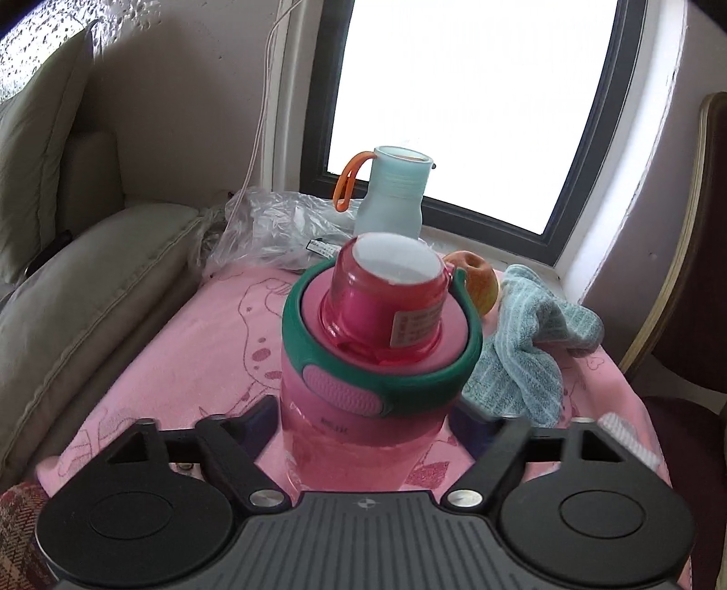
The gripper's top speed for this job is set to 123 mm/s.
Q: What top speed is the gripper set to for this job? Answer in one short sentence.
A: The gripper's top speed is set to 123 mm/s.
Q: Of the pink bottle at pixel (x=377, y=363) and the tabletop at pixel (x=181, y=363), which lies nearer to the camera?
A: The pink bottle, it seems.
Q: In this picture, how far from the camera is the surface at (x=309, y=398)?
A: 9.3 cm.
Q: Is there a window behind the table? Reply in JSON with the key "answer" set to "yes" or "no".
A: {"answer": "yes"}
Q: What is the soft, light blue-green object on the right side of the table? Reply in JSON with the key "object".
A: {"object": "cloth"}
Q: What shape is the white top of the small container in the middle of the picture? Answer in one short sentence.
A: The white top is round.
